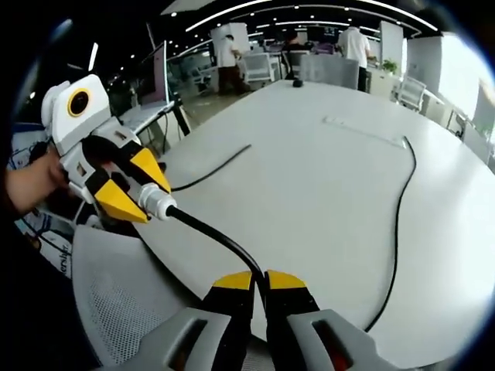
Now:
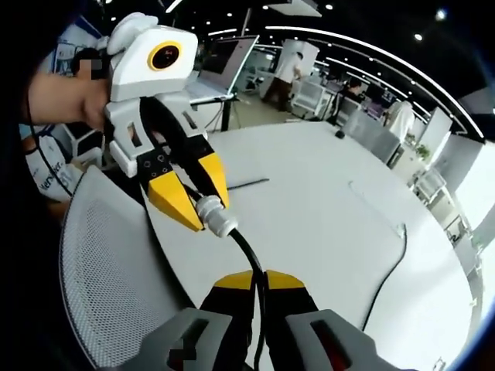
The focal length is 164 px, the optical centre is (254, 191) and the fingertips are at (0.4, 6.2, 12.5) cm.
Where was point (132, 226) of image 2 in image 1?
[132, 258]
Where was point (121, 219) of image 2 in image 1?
[120, 257]
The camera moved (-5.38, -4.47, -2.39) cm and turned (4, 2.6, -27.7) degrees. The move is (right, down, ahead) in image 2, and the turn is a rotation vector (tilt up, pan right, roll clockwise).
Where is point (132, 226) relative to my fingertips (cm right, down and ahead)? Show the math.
Same point in image 1: (132, 258)
Lens distortion: too large to triangulate
Depth by eye ~ 24.0 cm
Right of the camera ~ -22.8 cm
Down from the camera ~ 6.6 cm
Offset = (right, down, depth) - fingertips = (-22.8, 6.6, 24.0) - (0.4, 6.2, 12.5) = (-23.2, 0.4, 11.5) cm
If I closed now, would that point be between the fingertips? no
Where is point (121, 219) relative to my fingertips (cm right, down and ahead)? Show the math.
Same point in image 1: (120, 257)
Lens distortion: too large to triangulate
Depth by eye ~ 21.6 cm
Right of the camera ~ -23.4 cm
Down from the camera ~ 4.9 cm
Offset = (right, down, depth) - fingertips = (-23.4, 4.9, 21.6) - (0.4, 6.2, 12.5) = (-23.8, -1.3, 9.1) cm
If I closed now, would that point be between the fingertips? no
